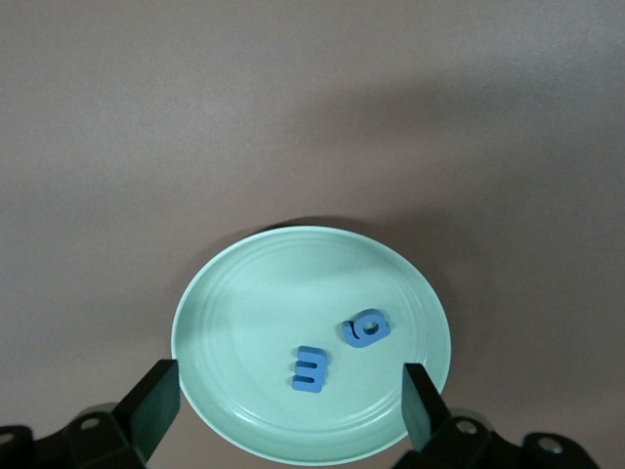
Prompt: What's nearer the camera in this picture, the point at [401, 66] or the blue E-like letter at [310, 369]? Use a full sentence.
Response: From the camera's viewpoint, the closer of the point at [401, 66] and the blue E-like letter at [310, 369] is the point at [401, 66].

Prompt: What's nearer the camera in this picture, the point at [582, 160] or the point at [349, 388]? Use a full sentence.
Response: From the camera's viewpoint, the closer of the point at [582, 160] and the point at [349, 388] is the point at [582, 160].

Prompt: What's nearer the camera in this picture, the point at [193, 360] or the point at [540, 65]? Use a full sentence.
Response: From the camera's viewpoint, the closer of the point at [193, 360] and the point at [540, 65] is the point at [540, 65].

